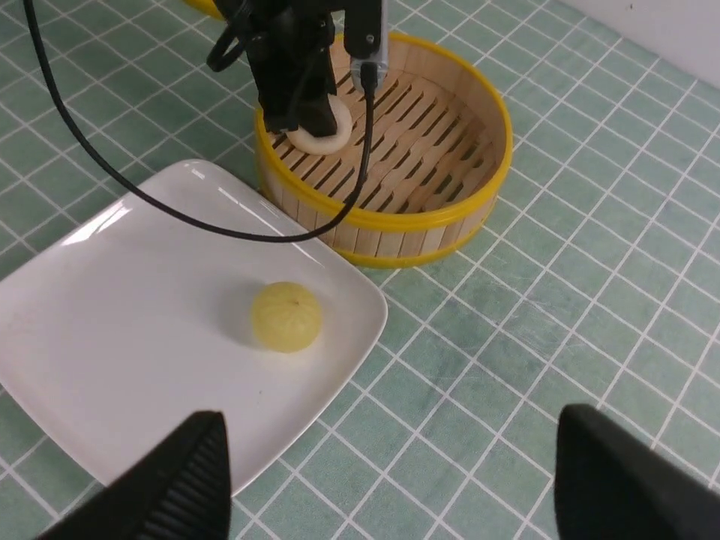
What's the distance to the point at x=551, y=188 from the camera position in inches? Format: JSON

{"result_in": 25.9}

Determine whether the point at x=444, y=318 is positioned farther from the camera than the point at x=177, y=478. Format: JSON

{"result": true}

The point at x=79, y=364 further away than the point at x=596, y=229? Format: JSON

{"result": false}

Guess how far the point at x=179, y=139 is from the lens. [inches] Format: JSON

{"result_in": 24.8}

